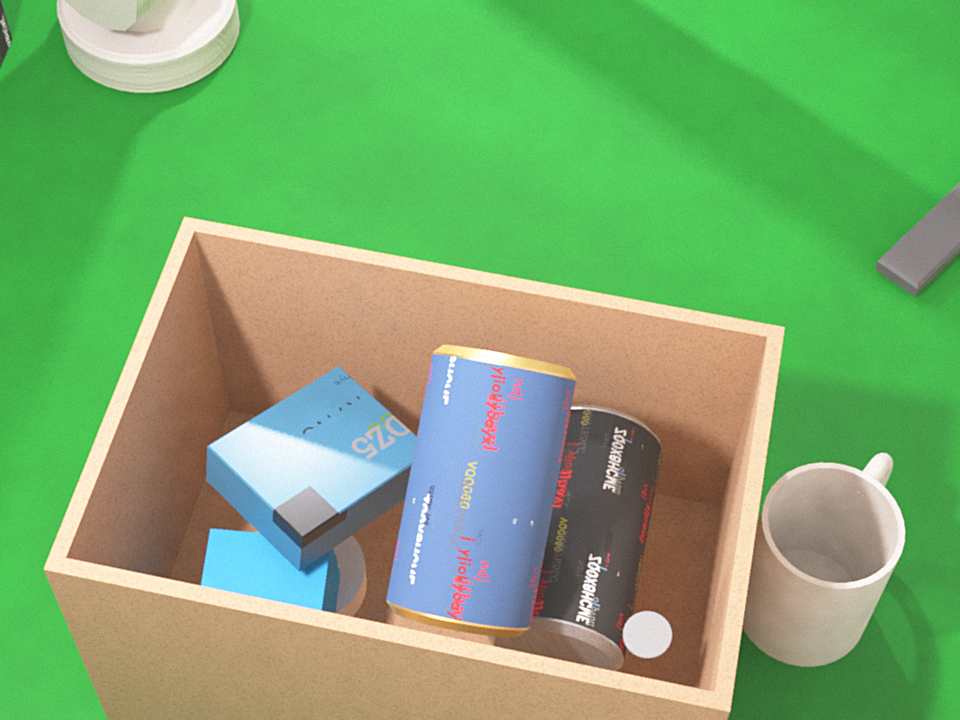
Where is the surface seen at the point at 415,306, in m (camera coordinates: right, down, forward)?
(-0.032, -0.027, 0.860)

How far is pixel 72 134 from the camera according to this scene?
110.4 cm

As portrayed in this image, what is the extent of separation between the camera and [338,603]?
899 mm

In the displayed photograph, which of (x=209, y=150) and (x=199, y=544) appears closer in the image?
(x=199, y=544)

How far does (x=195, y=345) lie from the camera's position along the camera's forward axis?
2.917ft

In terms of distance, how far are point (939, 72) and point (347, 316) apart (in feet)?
1.615

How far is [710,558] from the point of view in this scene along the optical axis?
3.079ft

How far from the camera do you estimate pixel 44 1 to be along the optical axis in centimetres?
117.0

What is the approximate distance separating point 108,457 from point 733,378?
0.306 m

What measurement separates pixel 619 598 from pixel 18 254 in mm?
462

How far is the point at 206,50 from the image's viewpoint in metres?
1.113

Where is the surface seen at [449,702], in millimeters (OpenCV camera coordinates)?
(-14, 154, 768)

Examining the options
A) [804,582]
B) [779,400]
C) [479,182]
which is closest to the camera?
[804,582]

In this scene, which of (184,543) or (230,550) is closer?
(230,550)

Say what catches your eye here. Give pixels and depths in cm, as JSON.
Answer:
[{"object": "mug", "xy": [823, 544], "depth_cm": 93.1}]

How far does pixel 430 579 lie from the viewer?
2.437 feet

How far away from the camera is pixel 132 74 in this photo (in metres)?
1.106

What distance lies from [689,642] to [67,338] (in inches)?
15.97
